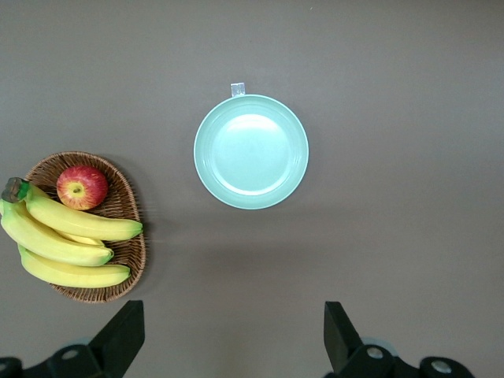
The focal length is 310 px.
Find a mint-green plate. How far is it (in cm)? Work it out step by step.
Pixel: (250, 143)
Endpoints: (251, 94), (251, 209)
Apparent size = 209 - 94 = 115 px
Physical size: about 19.6 cm
Distance from the camera = focal length * physical size / apparent size = 310 * 19.6 / 115 = 52.8 cm
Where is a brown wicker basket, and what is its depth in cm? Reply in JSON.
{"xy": [120, 202], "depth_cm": 54.8}
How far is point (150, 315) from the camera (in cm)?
59.3
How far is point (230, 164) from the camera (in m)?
0.545
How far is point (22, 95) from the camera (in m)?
0.530
